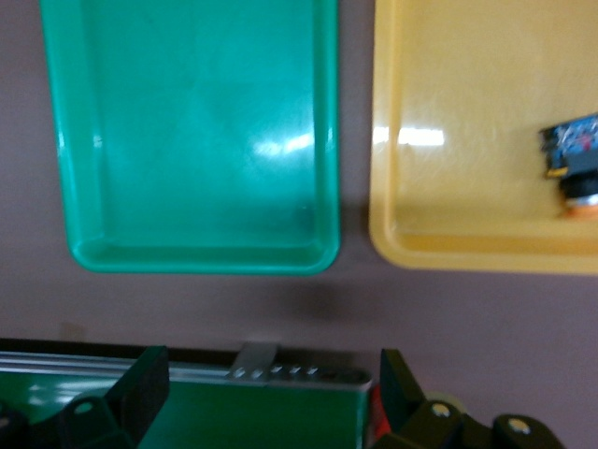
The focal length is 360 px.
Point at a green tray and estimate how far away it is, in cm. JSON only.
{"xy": [196, 111], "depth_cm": 32.8}
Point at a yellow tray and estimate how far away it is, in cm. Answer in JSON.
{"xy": [474, 74], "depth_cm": 29.7}
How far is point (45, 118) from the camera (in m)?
0.346
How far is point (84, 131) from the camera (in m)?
0.337
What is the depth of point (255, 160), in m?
0.328
